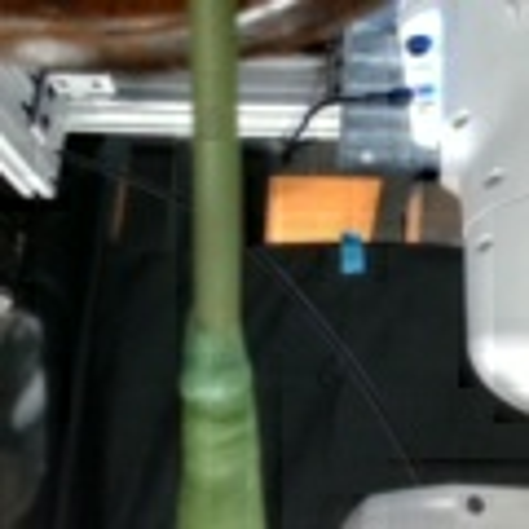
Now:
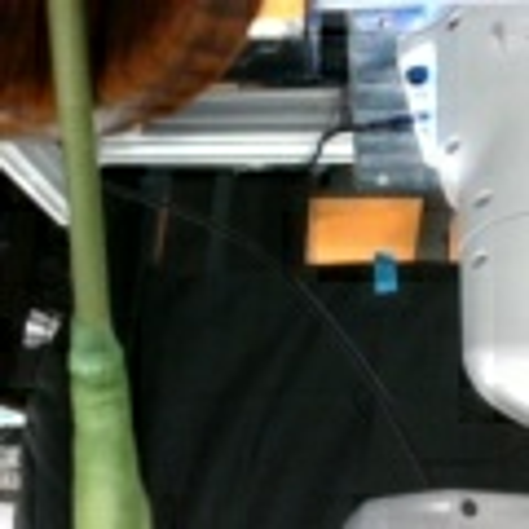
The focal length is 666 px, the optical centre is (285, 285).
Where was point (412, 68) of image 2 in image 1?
[413, 37]
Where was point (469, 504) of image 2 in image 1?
[474, 500]
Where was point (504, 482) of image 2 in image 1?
[465, 463]
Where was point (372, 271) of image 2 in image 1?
[337, 250]
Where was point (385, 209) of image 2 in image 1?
[346, 189]
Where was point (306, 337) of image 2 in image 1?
[271, 317]
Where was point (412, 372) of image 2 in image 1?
[377, 354]
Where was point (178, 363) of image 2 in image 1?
[138, 342]
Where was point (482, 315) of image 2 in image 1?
[488, 301]
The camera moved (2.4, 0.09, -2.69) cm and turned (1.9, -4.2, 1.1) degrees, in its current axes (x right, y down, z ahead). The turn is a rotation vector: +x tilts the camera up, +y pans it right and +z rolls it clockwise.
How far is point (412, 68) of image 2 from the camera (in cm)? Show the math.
Match in image 1: (413, 37)
Lens distortion: small
Without the rotation = (413, 37) rotated by (-1.9, 4.2, -1.1) degrees = (458, 55)
Shift in x = 458 - 412 = 46 px
Pixels from centre = 458 - 285 = 173 px
Depth = (focal length × move right - pixels from centre × move ahead) / shift = (666 × 2.4 - 173 × (-2.69)) / 46 = (1598.4 - (-465.37)) / 46 = 2063.77 / 46 = 44.9 cm
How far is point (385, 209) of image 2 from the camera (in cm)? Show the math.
Match in image 1: (346, 189)
Lens distortion: small
Without the rotation = (346, 189) rotated by (-1.9, 4.2, -1.1) degrees = (394, 209)
Shift in x = 394 - 385 = 9 px, too small to triangulate
Depth ≈ 226.6 cm
